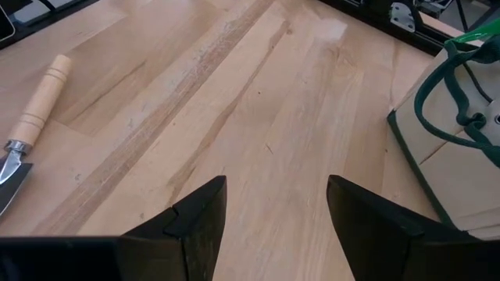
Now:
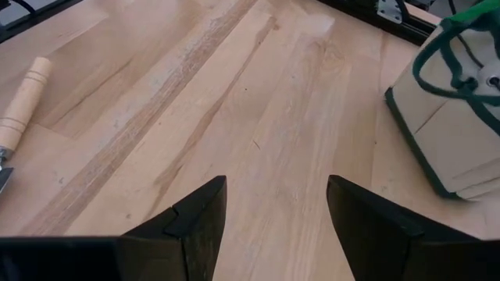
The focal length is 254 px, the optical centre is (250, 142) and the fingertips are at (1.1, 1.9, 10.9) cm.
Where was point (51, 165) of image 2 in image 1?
[68, 162]
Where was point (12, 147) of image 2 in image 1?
[31, 143]
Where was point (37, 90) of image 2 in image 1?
[56, 87]
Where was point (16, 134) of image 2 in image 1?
[36, 130]
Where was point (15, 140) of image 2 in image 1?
[34, 136]
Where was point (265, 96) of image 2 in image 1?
[278, 100]
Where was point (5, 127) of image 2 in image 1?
[25, 123]
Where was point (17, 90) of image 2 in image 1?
[38, 87]
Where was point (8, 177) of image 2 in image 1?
[27, 173]
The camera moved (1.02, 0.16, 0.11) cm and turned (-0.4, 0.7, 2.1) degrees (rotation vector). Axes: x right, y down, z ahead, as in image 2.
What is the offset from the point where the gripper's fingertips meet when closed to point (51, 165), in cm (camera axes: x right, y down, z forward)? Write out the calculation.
In image 1: (68, 162)
Lens distortion: small
Corrected for the turn = (68, 162) rotated by (0.4, -0.7, -2.1) degrees = (64, 167)
Parallax in x = 64 - 51 = 13 px
Pixels from centre = 64 - 250 = -186 px
Depth = (focal length * move right - pixels from centre * move ahead) / parallax = (254 * 1.02 - (-186) * 0.11) / 13 = (259.08 - (-20.46)) / 13 = 279.54 / 13 = 21.5 cm
Right of the camera: about -17.1 cm
Down from the camera: about 2.0 cm
From the fingertips = (right, down, depth) - fingertips = (-17.1, 2.0, 21.5) - (1.1, 1.9, 10.9) = (-18.2, 0.1, 10.6) cm
Would closing now pinch that exact spot? no
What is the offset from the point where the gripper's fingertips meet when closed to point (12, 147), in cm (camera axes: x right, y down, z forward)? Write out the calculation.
In image 1: (31, 143)
Lens distortion: small
Corrected for the turn = (31, 143) rotated by (0.4, -0.7, -2.1) degrees = (26, 149)
Parallax in x = 26 - 12 = 14 px
Pixels from centre = 26 - 250 = -224 px
Depth = (focal length * move right - pixels from centre * move ahead) / parallax = (254 * 1.02 - (-224) * 0.11) / 14 = (259.08 - (-24.64)) / 14 = 283.72 / 14 = 20.3 cm
Right of the camera: about -19.3 cm
Down from the camera: about 0.4 cm
From the fingertips = (right, down, depth) - fingertips = (-19.3, 0.4, 20.3) - (1.1, 1.9, 10.9) = (-20.4, -1.5, 9.4) cm
Would closing now pinch that exact spot? no
